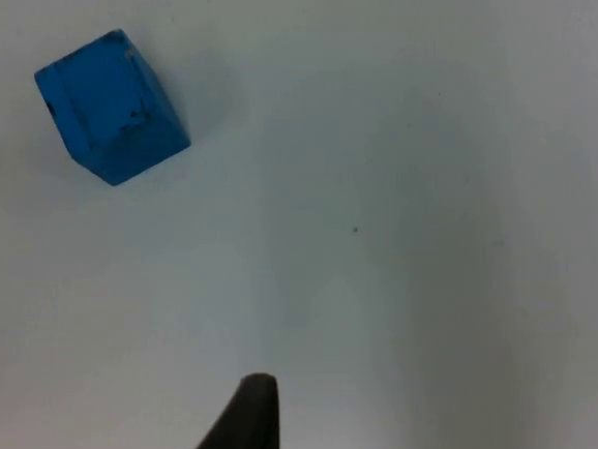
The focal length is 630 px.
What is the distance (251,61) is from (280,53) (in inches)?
0.66

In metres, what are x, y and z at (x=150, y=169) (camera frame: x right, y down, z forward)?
(-0.081, -0.030, 0.349)

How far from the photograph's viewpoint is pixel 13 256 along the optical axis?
34.7cm

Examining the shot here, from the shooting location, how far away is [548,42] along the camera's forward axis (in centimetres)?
33.7

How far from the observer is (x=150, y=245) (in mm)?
339

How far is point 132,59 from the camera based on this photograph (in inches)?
12.07

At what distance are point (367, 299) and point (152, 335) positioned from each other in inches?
4.46

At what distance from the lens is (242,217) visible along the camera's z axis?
0.337m

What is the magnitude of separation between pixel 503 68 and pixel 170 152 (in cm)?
18.2

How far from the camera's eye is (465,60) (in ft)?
1.118

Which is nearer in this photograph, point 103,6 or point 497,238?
point 497,238

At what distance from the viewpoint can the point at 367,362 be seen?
0.312 metres

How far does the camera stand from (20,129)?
36.3 centimetres

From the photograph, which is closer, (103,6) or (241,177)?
(241,177)

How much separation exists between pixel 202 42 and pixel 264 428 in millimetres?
305

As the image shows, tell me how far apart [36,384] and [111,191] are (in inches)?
4.27

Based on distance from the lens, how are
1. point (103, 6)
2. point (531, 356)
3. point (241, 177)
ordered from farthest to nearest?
point (103, 6), point (241, 177), point (531, 356)

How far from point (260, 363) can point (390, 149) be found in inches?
5.16

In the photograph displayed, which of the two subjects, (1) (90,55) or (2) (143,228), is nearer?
(1) (90,55)

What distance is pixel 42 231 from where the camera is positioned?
1.143 ft

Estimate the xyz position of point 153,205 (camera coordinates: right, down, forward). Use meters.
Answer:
(-0.079, -0.010, 0.344)

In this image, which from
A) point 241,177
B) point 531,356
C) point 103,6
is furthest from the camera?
point 103,6

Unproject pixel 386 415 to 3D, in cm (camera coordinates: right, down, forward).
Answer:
(4.3, 9.3, 30.5)
